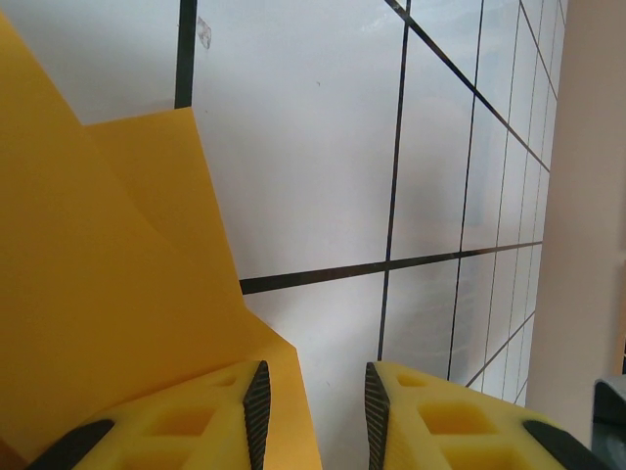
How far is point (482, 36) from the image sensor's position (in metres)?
0.236

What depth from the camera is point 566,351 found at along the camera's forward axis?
0.594 metres

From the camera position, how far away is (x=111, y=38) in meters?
0.067

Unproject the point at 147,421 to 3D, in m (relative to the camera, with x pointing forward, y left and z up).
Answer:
(0.065, 0.028, -0.031)

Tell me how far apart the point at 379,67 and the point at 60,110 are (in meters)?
0.111

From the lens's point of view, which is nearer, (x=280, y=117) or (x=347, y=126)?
(x=280, y=117)

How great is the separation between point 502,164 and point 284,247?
0.866ft

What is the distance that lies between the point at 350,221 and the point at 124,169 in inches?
3.18

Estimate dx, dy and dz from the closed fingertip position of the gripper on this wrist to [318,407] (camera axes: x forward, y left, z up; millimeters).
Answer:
(36, -1, -23)

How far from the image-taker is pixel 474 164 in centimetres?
24.7

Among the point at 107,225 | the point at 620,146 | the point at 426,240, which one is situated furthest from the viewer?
the point at 620,146

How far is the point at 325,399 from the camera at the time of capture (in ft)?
0.435

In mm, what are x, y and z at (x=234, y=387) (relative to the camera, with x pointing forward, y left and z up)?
(76, 15, -30)

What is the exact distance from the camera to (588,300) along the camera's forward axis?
0.577 meters

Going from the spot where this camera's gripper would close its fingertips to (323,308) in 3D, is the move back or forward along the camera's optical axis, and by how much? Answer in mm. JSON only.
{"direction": "forward", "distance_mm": 33}

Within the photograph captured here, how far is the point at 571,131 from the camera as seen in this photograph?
58.2cm

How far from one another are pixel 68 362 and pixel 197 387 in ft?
0.078

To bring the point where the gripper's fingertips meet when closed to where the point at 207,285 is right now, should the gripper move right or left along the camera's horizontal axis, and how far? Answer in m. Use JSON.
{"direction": "left", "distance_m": 0.023}

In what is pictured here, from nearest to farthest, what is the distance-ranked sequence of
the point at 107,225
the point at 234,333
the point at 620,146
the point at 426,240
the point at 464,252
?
the point at 107,225 → the point at 234,333 → the point at 426,240 → the point at 464,252 → the point at 620,146

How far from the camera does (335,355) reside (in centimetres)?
13.5

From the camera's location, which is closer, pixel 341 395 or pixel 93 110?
pixel 93 110

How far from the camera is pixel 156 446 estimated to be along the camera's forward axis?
59 millimetres

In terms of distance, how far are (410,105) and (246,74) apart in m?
0.093

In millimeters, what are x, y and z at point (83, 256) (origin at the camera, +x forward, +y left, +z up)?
(63, 37, -3)

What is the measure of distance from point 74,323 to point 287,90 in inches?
2.93

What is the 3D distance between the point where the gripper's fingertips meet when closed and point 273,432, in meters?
0.023

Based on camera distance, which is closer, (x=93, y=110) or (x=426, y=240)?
(x=93, y=110)
